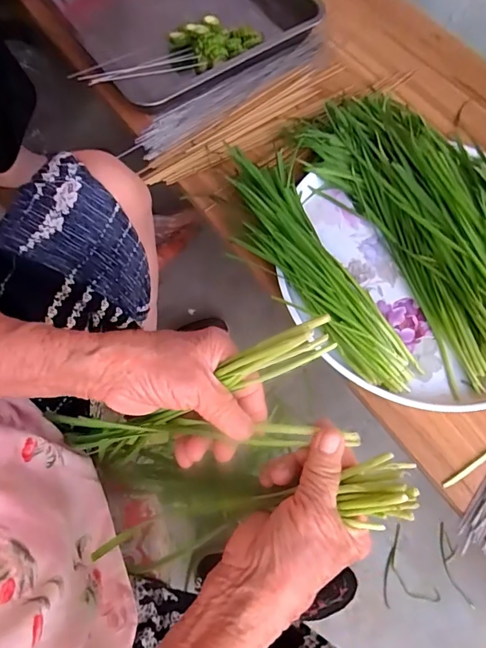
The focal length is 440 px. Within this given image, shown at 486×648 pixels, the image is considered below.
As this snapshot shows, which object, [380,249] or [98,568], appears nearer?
[98,568]

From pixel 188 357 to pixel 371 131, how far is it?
42.9 centimetres

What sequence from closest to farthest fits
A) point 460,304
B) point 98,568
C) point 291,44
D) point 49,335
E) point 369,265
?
point 49,335, point 98,568, point 460,304, point 369,265, point 291,44

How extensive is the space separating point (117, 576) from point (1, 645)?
15.8 cm

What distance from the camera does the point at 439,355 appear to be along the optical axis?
492mm

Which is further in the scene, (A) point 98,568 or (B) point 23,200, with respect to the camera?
(B) point 23,200

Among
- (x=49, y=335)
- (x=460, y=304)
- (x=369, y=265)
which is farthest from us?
(x=369, y=265)

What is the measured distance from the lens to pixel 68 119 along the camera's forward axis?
889mm

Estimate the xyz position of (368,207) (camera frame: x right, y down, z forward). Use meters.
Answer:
(0.156, -0.145, 0.550)

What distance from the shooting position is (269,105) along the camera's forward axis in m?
0.620

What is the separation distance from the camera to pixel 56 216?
396 millimetres

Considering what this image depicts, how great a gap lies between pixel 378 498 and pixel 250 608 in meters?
0.095

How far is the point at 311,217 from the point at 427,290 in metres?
0.166

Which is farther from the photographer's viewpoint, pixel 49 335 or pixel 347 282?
pixel 347 282

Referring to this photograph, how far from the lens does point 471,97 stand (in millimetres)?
633

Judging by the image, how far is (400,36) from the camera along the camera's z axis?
672mm

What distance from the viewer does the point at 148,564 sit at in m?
0.429

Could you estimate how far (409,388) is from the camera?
471 mm

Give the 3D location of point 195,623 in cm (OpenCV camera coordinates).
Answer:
(-2.8, 17.5, 25.9)

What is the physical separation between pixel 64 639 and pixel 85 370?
155 mm

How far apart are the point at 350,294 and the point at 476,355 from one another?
0.492 feet

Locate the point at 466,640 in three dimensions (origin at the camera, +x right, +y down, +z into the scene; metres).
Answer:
(0.331, 0.467, 0.653)

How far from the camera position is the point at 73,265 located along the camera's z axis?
40.8 cm
